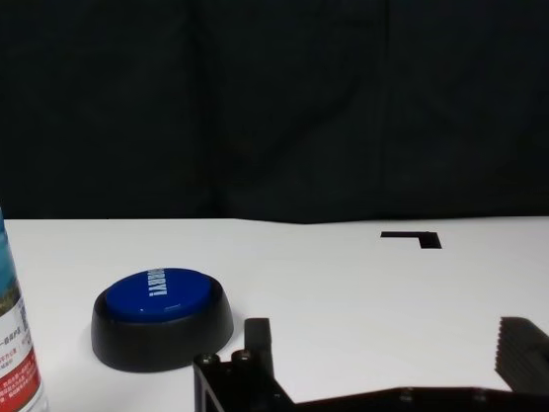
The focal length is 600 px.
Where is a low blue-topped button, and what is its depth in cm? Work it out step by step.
Location: (155, 295)
Edge pixels: (105, 299), (211, 292)
Size in pixels = sqrt((211 - 105)^2 + (299 - 292)^2) = 106 px
Real size: about 6.3 cm
Depth = focal length * real size / size in pixels = 600 * 6.3 / 106 = 35.7 cm
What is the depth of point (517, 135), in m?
0.515
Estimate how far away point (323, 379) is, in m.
0.322
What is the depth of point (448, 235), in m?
0.517
